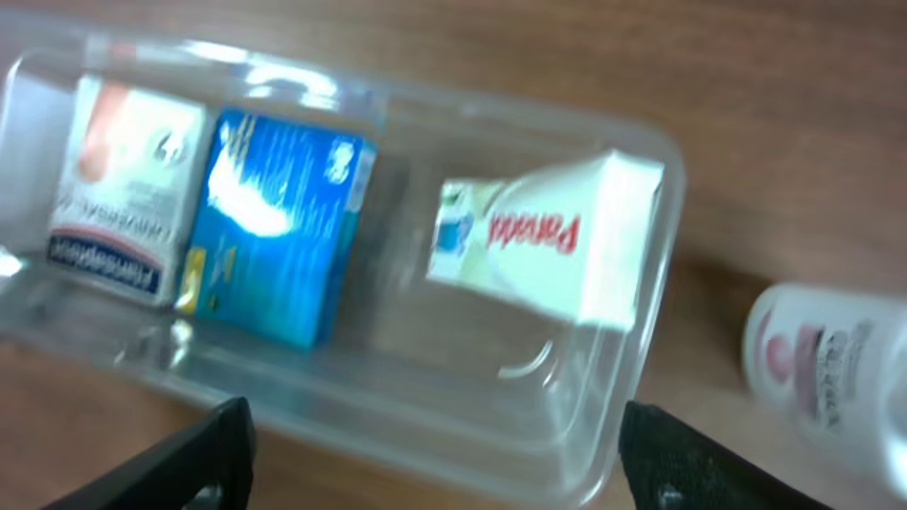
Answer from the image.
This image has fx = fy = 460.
The blue box seen at (288, 172) sits 17.5 cm from the gripper's fingertips.
The remaining forward travel before the fingers are even with the white bottle seen at (824, 335) is 6.8 cm.
Compared with the fingertips, the white bottle seen at (824, 335) sits off to the side by 13.6 cm right.
